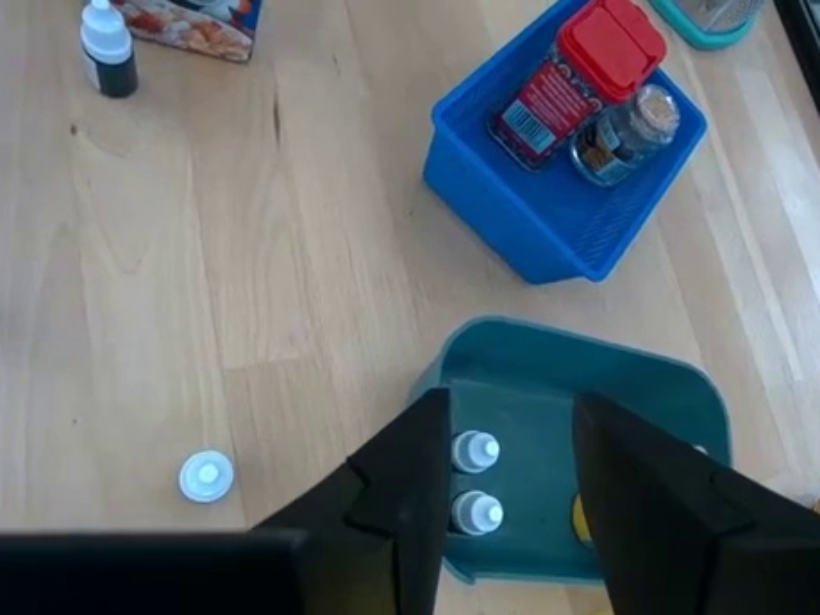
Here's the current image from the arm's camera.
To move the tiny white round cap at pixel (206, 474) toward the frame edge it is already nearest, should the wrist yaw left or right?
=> Right.
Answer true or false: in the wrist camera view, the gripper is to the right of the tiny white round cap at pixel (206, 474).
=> True.
